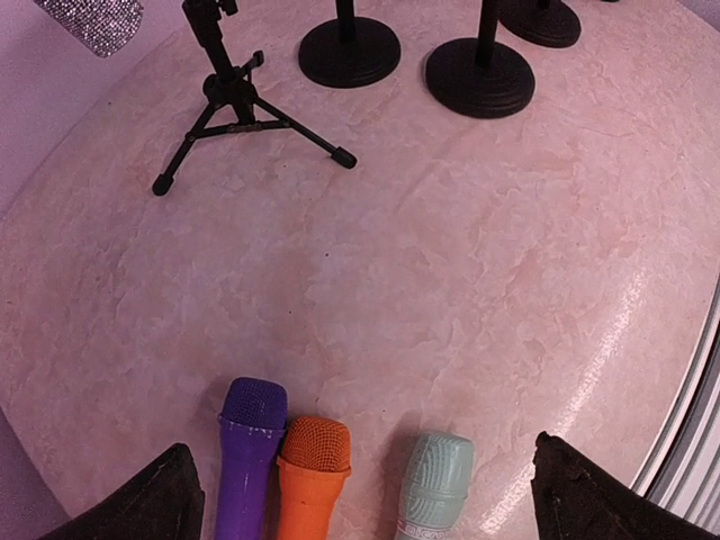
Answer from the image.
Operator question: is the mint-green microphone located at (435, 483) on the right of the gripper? Yep.
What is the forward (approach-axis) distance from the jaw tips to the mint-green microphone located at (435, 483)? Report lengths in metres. 0.078m.
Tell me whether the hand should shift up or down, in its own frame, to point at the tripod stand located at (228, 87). Up.
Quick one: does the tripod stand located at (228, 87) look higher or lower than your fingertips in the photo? Higher.
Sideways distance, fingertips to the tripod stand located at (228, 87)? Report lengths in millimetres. Left: 107mm.
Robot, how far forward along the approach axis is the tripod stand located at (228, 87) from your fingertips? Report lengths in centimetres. 25.9cm.
